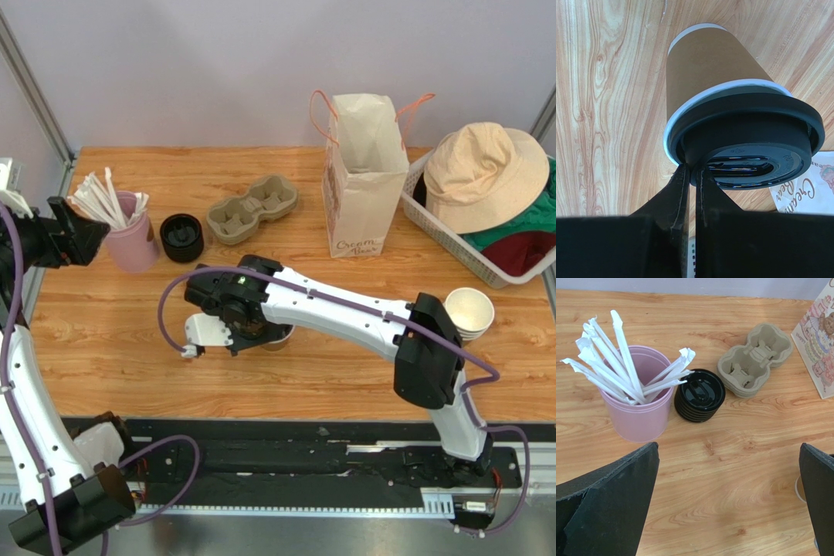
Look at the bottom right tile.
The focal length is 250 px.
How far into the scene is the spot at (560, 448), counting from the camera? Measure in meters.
0.472 meters
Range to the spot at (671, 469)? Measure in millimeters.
484 millimeters
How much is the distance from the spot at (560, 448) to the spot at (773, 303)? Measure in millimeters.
656 millimeters
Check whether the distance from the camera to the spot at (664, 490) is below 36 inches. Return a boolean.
True
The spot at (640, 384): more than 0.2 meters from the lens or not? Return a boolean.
True
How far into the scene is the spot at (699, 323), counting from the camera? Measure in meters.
0.636 meters
